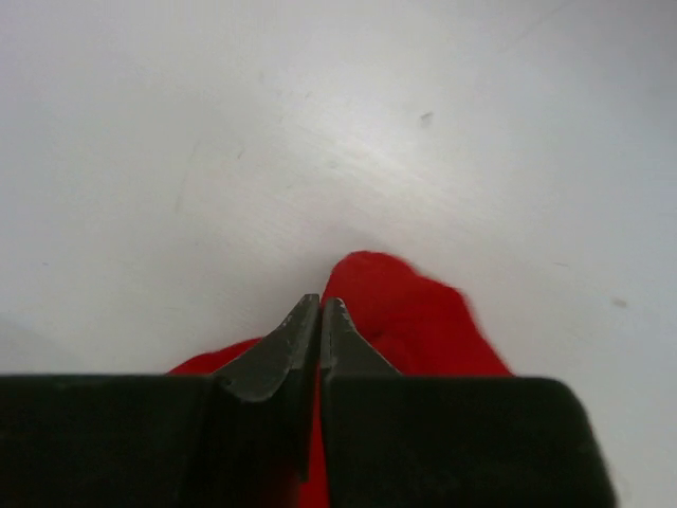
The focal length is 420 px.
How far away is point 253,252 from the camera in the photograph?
31.7 cm

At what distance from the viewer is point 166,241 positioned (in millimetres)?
316

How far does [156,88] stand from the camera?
30.8cm

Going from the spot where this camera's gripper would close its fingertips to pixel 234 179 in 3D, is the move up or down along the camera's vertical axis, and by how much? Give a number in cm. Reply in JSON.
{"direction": "up", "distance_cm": 7.8}

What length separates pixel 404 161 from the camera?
1.029 feet

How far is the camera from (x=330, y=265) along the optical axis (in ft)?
1.045

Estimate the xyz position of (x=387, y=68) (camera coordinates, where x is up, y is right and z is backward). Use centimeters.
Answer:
(14.4, 3.7, -30.9)

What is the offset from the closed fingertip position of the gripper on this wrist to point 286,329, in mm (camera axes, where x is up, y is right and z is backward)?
(-2, -7, 41)

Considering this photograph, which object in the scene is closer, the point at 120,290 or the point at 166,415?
the point at 166,415

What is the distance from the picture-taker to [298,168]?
1.028 ft

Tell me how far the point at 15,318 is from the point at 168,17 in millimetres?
259

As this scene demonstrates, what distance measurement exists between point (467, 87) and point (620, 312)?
8.39 inches

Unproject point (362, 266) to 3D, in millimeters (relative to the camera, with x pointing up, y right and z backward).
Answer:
(-4, 18, -314)

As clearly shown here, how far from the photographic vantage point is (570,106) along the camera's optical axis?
312mm

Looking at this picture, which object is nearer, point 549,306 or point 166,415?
point 166,415

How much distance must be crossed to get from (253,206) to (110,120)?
12.6 centimetres

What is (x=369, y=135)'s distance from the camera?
0.312 metres

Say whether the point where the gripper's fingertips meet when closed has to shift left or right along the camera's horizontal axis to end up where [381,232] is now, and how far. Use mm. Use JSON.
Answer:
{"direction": "right", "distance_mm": 39}

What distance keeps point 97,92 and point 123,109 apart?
23mm

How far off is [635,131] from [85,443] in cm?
39.1

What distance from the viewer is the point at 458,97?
12.23 inches

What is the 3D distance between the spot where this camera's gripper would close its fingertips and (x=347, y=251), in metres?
0.171

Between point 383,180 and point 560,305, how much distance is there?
0.169 meters

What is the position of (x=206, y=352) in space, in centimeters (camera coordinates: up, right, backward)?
(-7.2, -10.3, -32.3)

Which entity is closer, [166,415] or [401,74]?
[166,415]
